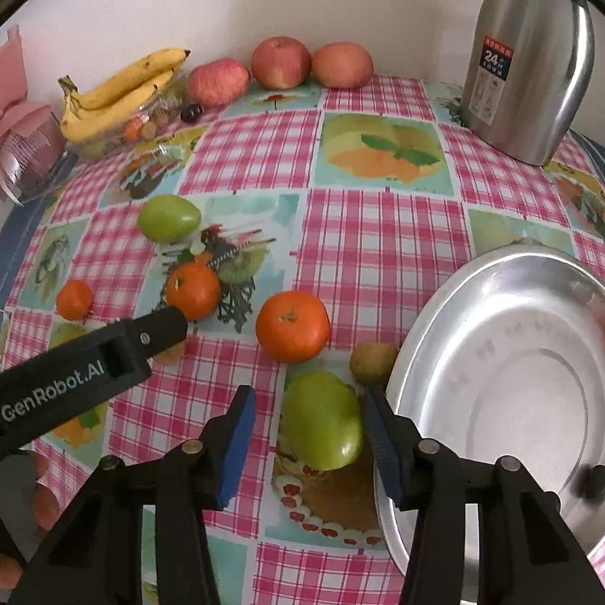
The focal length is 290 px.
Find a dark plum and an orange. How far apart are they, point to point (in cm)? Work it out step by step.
Dark plum: pixel (192, 112), depth ~ 25.7 cm
Orange: pixel (293, 326), depth ~ 13.9 cm
Offset in the image plane ~ 28.7 cm
Depth offset = 25.7 - 13.9 = 11.8 cm
Straight-line distance = sqrt(offset in the image plane**2 + depth offset**2) = sqrt(28.7**2 + 11.8**2) = 31.0 cm
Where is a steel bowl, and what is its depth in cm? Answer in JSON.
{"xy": [522, 373], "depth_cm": 14.3}
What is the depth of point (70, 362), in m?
0.061
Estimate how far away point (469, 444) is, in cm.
13.6
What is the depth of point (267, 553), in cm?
12.7
